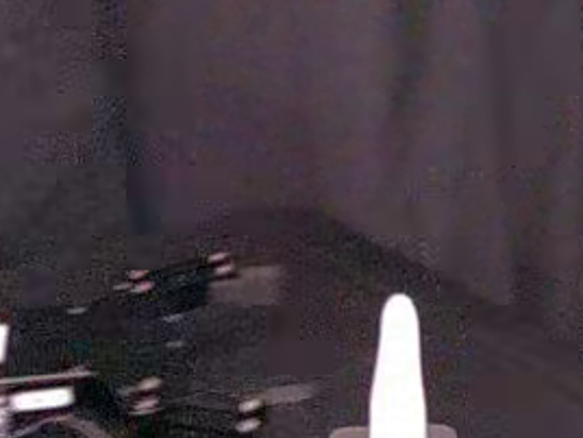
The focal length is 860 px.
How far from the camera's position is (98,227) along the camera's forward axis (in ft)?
2.790

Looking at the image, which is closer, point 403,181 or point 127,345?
point 127,345

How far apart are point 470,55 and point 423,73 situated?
0.175 ft

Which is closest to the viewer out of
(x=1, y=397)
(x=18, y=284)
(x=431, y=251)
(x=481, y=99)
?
(x=1, y=397)

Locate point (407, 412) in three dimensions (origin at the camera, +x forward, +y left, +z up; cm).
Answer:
(14.5, -2.0, -3.2)

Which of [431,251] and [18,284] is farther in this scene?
[431,251]

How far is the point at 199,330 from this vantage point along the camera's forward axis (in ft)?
2.171

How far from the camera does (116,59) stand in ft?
2.624

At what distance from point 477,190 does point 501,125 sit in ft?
0.254

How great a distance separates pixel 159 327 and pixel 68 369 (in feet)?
0.145

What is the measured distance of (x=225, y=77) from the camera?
0.845 metres

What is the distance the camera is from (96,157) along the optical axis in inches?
32.49

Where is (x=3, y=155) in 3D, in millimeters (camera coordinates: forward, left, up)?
(786, 260, 59)

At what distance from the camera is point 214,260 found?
0.438m

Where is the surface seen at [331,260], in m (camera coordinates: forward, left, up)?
(0.762, -0.036, -0.035)

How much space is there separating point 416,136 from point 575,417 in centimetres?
45.6

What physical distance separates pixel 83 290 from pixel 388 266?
26.4 centimetres

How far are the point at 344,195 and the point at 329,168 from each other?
3.4cm

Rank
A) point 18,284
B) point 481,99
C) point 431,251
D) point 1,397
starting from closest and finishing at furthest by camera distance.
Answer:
1. point 1,397
2. point 18,284
3. point 481,99
4. point 431,251

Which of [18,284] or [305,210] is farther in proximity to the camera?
[305,210]

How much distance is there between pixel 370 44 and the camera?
34.11 inches

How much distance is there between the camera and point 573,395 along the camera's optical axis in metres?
0.517

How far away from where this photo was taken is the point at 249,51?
0.843 meters
